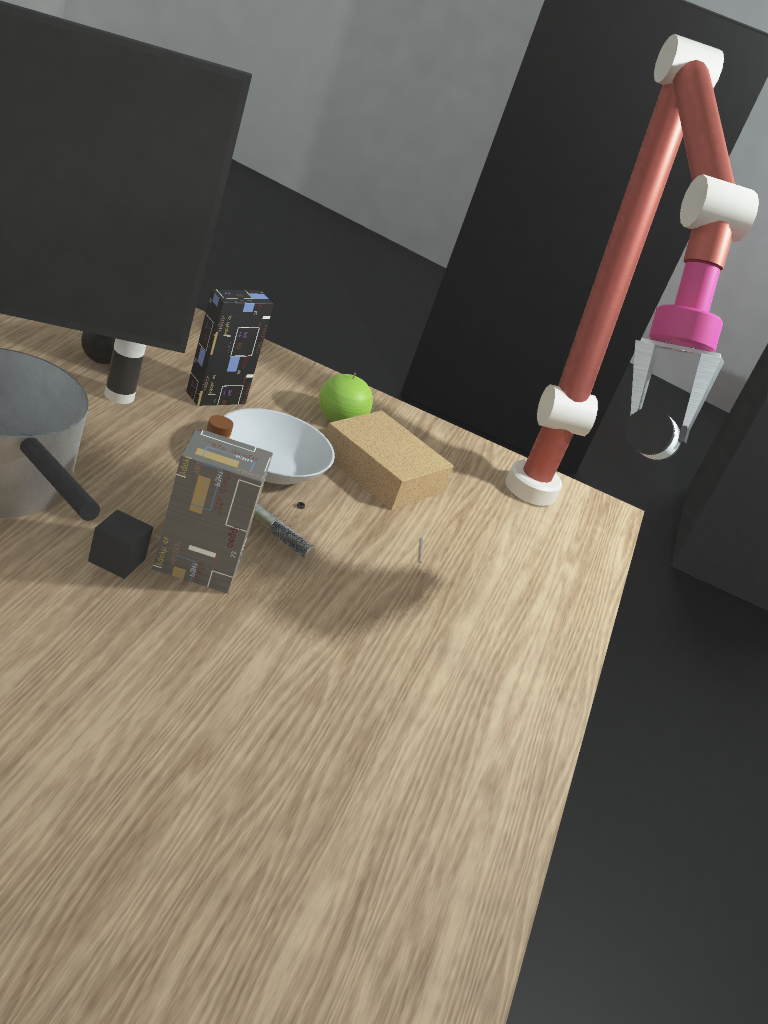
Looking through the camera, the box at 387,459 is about 5 ft away.
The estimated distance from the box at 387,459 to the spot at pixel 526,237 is 6 ft.
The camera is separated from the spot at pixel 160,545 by 4 ft.
